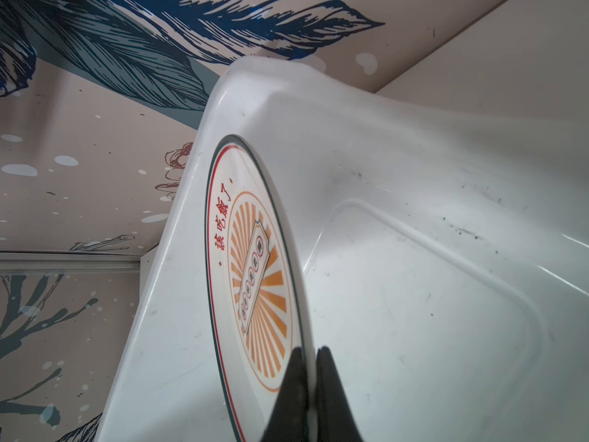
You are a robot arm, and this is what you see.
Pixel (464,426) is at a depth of 17.6 cm.
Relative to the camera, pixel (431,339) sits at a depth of 19.6 cm.
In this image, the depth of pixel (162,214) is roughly 52.0 cm.
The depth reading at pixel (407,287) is 21.2 cm.
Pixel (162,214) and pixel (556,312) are 57.4 cm apart.
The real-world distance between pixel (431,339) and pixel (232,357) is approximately 15.9 cm.
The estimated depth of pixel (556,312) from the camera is 14.9 cm.
